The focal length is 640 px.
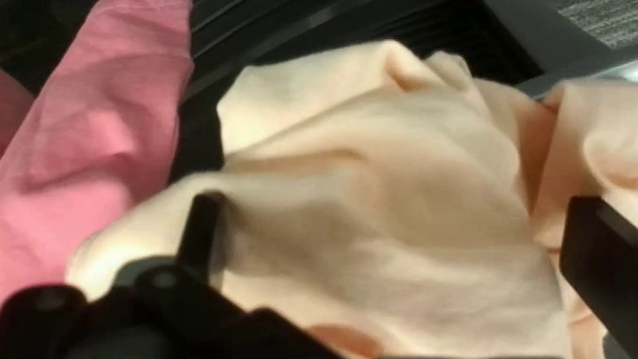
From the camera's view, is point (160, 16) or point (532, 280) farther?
point (160, 16)

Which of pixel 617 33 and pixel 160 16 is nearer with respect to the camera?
pixel 160 16

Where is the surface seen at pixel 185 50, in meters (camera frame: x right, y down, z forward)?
(-0.064, -0.061, 0.296)

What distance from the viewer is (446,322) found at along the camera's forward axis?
6.09 inches

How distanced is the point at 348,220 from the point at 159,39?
0.18 m

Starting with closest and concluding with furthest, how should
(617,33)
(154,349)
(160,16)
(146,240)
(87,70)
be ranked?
(154,349)
(146,240)
(87,70)
(160,16)
(617,33)

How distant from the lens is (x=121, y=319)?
0.11 meters

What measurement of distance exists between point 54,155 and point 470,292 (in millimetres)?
167

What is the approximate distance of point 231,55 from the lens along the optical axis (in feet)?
2.03

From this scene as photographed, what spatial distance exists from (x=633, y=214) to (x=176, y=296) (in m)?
0.11

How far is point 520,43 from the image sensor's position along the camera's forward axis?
1.058ft

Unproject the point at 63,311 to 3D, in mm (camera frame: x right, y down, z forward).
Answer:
(-42, 22, 103)

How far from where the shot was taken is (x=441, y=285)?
15.5 centimetres

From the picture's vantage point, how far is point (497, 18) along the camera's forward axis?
14.59 inches

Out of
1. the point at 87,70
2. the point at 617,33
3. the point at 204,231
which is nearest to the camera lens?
the point at 204,231

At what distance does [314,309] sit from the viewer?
0.503ft

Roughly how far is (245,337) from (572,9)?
1.41m

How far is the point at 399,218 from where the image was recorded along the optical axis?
15.9cm

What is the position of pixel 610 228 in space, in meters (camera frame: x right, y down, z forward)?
(0.064, 0.010, 0.145)

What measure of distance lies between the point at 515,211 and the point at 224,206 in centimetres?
7.2

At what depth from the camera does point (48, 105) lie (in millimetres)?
272

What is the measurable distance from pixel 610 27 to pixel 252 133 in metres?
1.39
